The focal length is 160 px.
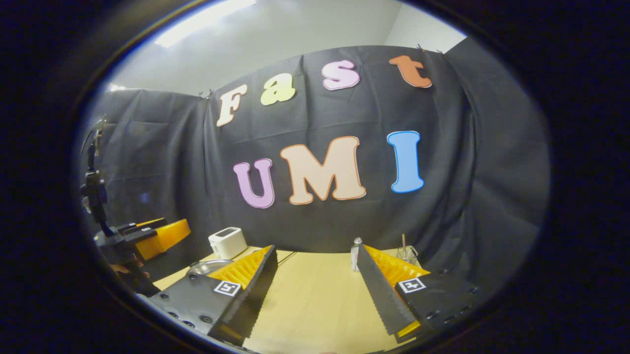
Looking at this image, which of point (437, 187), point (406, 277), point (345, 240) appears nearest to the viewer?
point (406, 277)

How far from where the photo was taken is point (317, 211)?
65.9 centimetres

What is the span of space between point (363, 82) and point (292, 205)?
2.222ft

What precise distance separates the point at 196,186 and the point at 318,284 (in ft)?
2.600

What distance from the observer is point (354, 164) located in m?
0.583

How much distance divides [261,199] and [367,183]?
0.466 m

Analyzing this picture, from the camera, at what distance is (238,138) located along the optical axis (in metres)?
0.666

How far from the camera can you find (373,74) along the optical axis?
1.621 feet

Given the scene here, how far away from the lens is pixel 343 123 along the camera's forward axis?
0.566 m

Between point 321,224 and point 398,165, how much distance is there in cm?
42.6

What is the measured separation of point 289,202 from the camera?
0.679 metres

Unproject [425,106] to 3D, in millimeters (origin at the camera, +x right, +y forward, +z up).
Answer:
(456, 470, 349)

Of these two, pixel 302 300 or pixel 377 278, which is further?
pixel 302 300

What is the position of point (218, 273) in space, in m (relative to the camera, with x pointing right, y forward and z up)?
(-0.066, 0.075, -0.072)

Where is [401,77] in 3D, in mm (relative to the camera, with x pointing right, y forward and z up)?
(370, 464, 507)

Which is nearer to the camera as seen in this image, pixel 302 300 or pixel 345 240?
pixel 302 300

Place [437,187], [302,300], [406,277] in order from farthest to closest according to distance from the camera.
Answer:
[437,187] > [302,300] > [406,277]

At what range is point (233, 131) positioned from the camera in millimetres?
663

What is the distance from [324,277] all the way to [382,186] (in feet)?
1.483

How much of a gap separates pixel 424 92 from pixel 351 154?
0.477m

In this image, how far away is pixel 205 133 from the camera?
0.671m

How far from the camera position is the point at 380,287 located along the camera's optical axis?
73 mm

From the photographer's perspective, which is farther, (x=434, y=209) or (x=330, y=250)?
(x=330, y=250)
